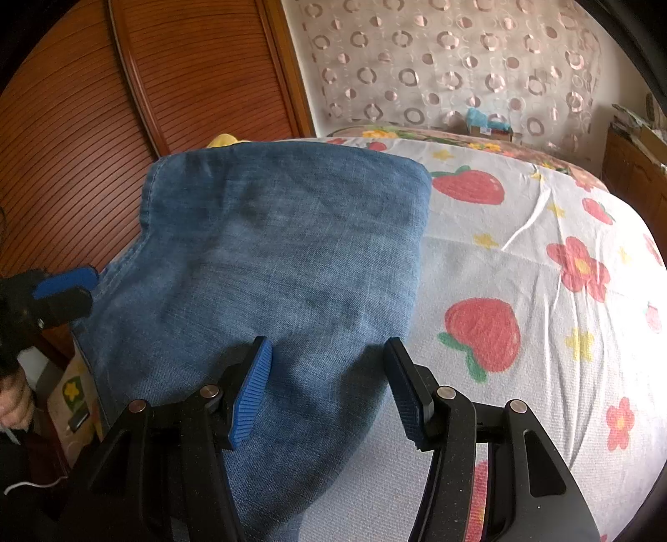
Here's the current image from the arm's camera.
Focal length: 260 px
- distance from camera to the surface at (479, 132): 49.1 in
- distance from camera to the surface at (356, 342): 4.4 in
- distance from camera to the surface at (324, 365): 4.1 in
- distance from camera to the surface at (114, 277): 7.2 in
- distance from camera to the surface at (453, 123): 57.4 in
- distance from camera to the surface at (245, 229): 6.6 in
